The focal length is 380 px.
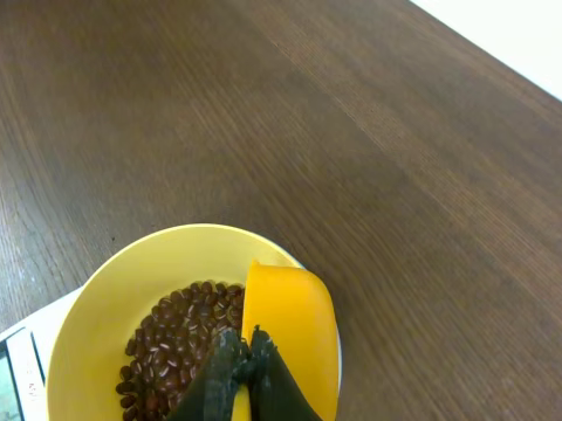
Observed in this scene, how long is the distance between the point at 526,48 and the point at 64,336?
15.39 inches

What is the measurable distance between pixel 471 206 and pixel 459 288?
0.064 m

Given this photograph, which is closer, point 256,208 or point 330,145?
point 256,208

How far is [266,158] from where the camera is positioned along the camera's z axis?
1.004 feet

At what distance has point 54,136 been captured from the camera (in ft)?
1.074

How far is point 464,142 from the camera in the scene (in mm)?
308

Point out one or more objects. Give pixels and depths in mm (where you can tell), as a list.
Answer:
- yellow scoop [289, 322]
- bowl [112, 305]: 179 mm

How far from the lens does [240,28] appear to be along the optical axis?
39.2 cm

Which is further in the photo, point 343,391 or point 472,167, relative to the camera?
point 472,167

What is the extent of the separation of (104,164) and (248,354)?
277 millimetres

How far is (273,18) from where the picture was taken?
39.8 centimetres

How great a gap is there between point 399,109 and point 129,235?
0.794 feet

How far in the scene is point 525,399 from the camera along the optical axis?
0.716ft

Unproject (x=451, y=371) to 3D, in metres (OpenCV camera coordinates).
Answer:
(0.097, 0.092, 0.226)

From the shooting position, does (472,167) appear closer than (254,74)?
Yes

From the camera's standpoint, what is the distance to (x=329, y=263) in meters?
0.260

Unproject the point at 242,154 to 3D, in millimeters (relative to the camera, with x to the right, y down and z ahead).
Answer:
(-31, -45, 309)

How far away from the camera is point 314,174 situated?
0.973 feet
